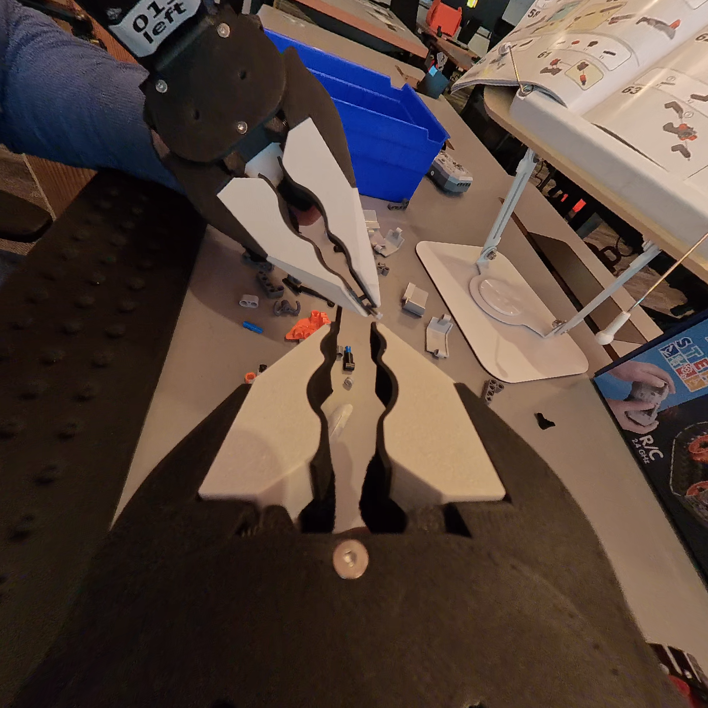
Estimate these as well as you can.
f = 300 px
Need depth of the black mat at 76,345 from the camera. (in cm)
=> 17.8
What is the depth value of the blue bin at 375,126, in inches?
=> 14.3
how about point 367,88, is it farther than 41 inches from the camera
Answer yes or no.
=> no
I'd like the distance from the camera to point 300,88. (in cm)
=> 15.0
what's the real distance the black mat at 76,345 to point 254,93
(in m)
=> 0.173
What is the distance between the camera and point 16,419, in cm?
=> 14.9
